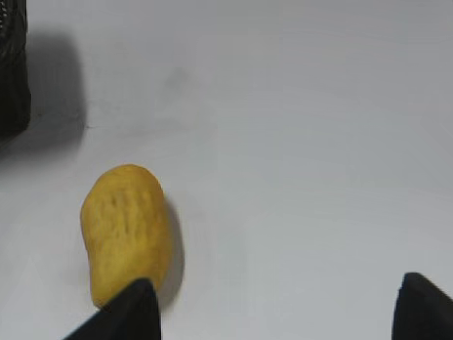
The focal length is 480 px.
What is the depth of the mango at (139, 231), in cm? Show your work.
True size ≈ 5.9 cm
Opposite edges: (84, 240), (170, 227)
Size in pixels = √((170 - 84)² + (240 - 227)²) = 87 px
Depth = focal length · true size / size in pixels = 480 · 5.9 / 87 = 32.6 cm
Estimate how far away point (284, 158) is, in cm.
43.9
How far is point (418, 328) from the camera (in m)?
0.104
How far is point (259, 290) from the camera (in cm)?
36.1
